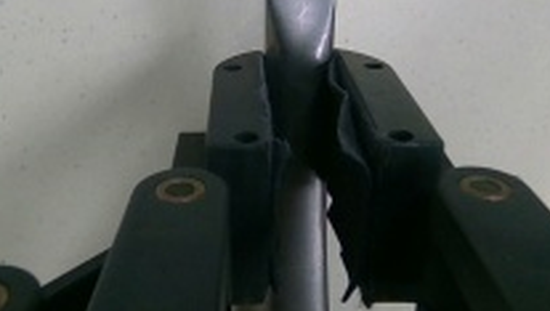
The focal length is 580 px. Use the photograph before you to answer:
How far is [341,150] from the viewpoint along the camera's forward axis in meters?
0.09

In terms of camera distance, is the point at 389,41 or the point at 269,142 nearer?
the point at 269,142

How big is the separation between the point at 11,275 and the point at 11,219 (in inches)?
1.82

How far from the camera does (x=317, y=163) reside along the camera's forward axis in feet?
0.34

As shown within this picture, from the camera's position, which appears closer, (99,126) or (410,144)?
(410,144)

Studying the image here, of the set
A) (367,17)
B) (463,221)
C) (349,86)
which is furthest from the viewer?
(367,17)

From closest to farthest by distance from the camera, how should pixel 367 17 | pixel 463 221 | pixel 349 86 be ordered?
pixel 463 221, pixel 349 86, pixel 367 17

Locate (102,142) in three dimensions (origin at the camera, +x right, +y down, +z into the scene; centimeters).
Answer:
(-3.3, -0.3, 11.1)

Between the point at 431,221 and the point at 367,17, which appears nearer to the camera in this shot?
the point at 431,221

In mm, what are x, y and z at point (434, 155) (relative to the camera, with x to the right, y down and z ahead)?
(22, 0, 79)

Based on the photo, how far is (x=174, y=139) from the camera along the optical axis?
117 millimetres

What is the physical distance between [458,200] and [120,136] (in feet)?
0.22

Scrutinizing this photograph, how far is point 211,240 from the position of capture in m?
0.07

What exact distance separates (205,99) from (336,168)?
38 mm

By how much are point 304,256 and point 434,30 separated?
7.1 centimetres

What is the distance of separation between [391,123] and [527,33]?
0.10m

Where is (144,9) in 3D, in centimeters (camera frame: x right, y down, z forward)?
(-2.6, -2.9, 11.2)

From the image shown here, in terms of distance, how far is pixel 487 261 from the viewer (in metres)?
0.06

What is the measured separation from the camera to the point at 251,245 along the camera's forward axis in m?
0.08

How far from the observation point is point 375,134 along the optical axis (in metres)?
0.08

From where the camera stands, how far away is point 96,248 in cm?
11.2

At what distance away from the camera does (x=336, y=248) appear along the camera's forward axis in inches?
4.97
